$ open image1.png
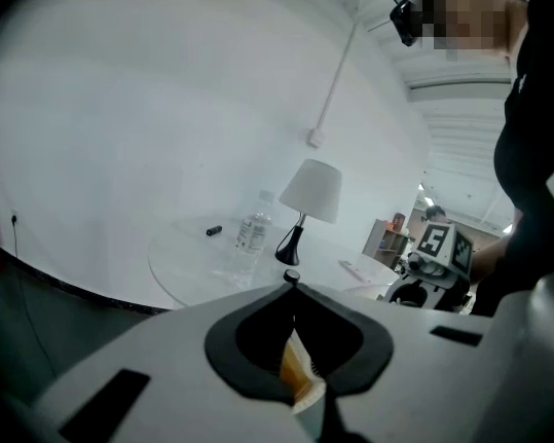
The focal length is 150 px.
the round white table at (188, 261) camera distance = 0.38m
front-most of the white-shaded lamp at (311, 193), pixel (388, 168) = The white-shaded lamp at (311, 193)
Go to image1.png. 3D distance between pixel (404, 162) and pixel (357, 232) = 1.06m
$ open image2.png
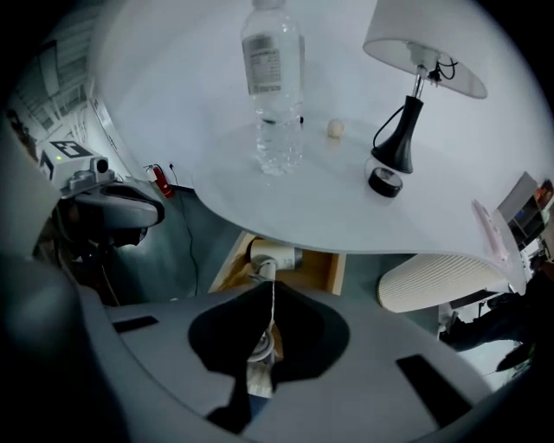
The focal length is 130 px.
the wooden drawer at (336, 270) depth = 0.23m
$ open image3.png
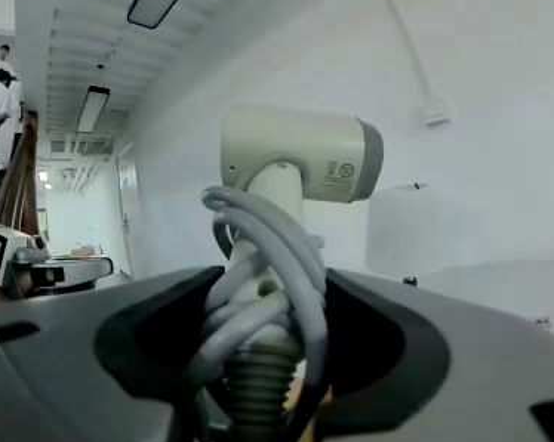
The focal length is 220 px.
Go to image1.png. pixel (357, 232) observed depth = 1.30m
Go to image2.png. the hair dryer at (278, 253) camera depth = 0.28m
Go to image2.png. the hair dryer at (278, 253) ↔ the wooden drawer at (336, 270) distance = 0.12m
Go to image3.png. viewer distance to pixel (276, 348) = 0.09m
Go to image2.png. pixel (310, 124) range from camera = 0.37m
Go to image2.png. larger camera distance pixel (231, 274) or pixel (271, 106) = Pixel (231, 274)
